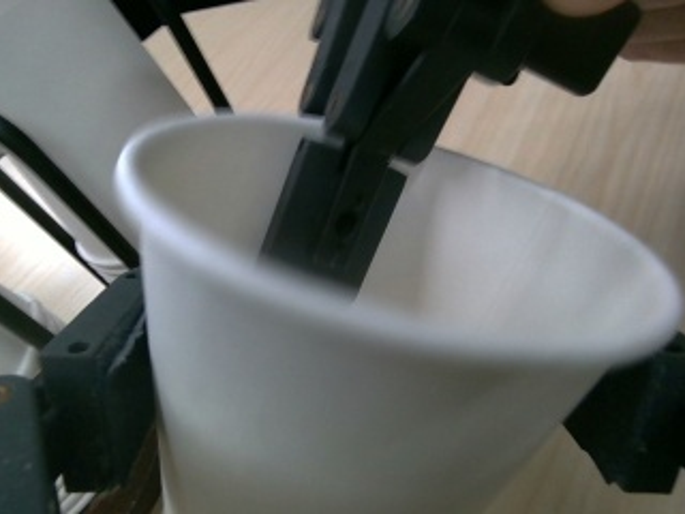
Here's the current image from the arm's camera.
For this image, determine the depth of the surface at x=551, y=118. The surface at x=551, y=118 sits about 23.9 cm away.
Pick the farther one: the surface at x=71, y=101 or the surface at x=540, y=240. the surface at x=71, y=101
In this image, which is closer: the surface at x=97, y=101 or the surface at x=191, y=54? Going with the surface at x=97, y=101.
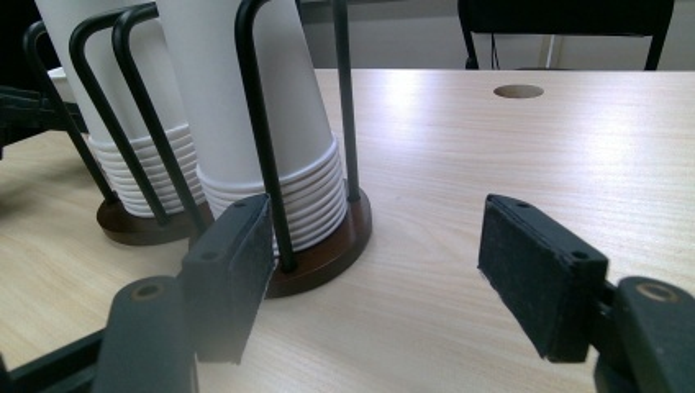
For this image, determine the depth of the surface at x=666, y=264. The surface at x=666, y=264 sits about 16.5 cm away.
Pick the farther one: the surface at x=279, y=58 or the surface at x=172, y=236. the surface at x=172, y=236
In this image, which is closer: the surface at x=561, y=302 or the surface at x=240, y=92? Going with the surface at x=561, y=302.
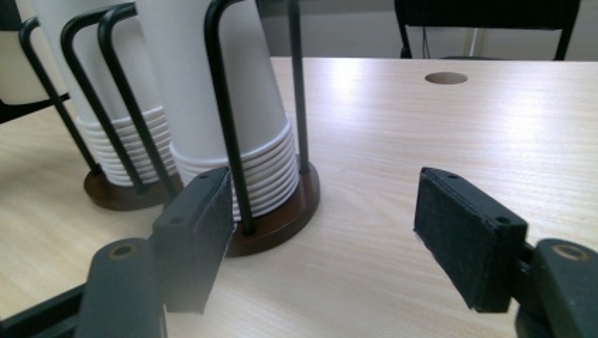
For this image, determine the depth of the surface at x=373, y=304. The surface at x=373, y=304 sits about 14.4 cm away.
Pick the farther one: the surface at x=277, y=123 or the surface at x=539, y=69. the surface at x=539, y=69
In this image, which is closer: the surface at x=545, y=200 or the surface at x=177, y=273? Going with the surface at x=177, y=273.
